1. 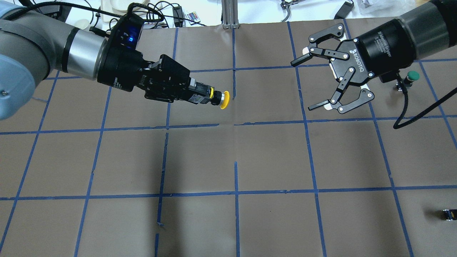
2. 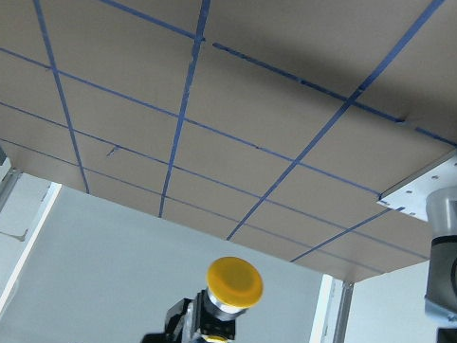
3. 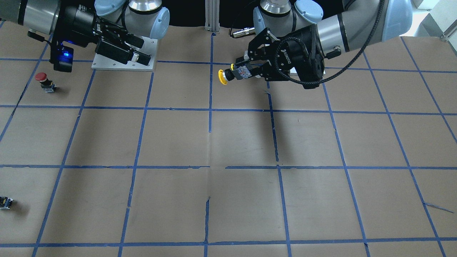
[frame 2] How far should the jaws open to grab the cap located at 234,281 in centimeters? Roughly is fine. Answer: roughly 4 cm
